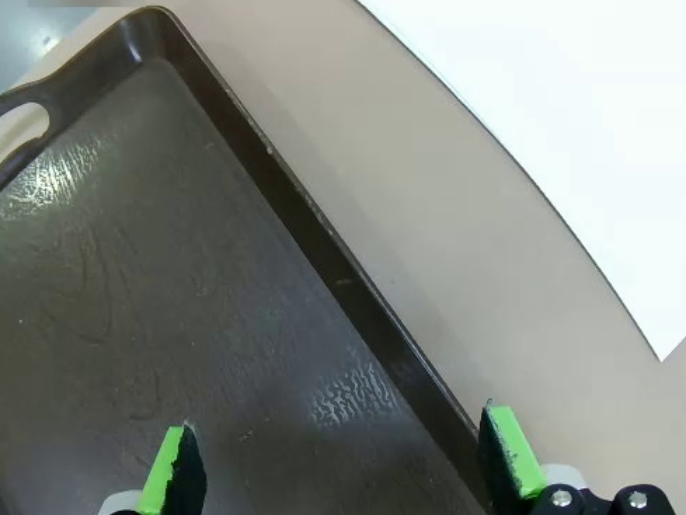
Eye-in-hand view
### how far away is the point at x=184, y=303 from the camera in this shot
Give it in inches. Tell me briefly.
Along the camera's viewing axis, the point at x=184, y=303 is 9.6 inches out.

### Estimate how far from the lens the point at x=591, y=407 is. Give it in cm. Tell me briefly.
In camera coordinates, the point at x=591, y=407 has a depth of 22.1 centimeters.

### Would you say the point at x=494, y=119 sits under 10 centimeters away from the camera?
No.

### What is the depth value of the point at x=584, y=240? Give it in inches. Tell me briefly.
The point at x=584, y=240 lies at roughly 9.3 inches from the camera.

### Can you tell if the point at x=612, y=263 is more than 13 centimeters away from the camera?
Yes.

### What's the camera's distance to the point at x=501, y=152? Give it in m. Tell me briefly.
The estimated depth of the point at x=501, y=152 from the camera is 0.247 meters.

